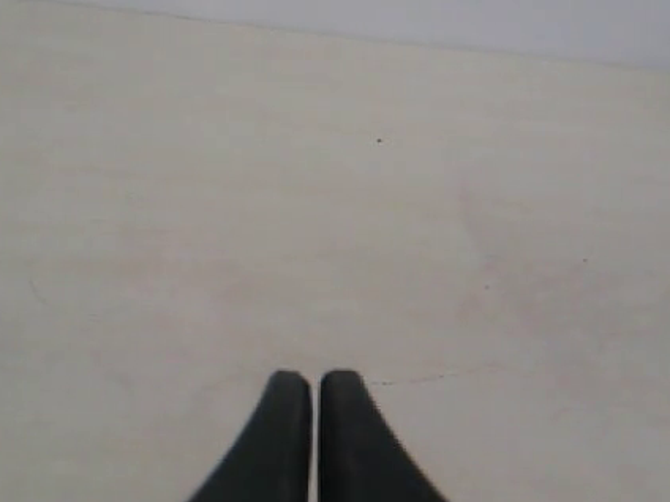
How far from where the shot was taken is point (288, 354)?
36.1cm

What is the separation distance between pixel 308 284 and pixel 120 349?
100 millimetres

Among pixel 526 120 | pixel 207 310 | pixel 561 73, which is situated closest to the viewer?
pixel 207 310

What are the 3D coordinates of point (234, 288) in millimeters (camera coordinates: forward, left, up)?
(392, 51, -19)

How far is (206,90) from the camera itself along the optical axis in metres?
0.562

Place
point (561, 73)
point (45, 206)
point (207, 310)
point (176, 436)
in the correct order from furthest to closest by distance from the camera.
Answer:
point (561, 73)
point (45, 206)
point (207, 310)
point (176, 436)

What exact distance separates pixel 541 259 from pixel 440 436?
0.488ft

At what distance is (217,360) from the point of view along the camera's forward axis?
1.158 feet

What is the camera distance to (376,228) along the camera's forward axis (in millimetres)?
449

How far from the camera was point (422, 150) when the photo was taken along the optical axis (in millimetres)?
526

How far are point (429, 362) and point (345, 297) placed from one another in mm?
56

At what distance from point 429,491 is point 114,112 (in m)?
0.477

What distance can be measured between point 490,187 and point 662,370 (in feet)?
0.534

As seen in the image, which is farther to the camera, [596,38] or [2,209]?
[596,38]

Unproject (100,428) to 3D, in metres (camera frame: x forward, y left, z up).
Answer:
(0.317, 0.094, -0.071)

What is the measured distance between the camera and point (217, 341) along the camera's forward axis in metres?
0.362

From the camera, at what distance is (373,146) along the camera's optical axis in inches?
20.64

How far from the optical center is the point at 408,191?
48.3cm

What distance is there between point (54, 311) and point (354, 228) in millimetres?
169

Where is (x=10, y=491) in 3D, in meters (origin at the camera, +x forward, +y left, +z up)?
(0.290, 0.119, -0.088)

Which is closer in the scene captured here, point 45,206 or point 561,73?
point 45,206

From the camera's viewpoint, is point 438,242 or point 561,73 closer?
point 438,242

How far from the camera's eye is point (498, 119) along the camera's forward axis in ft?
1.894
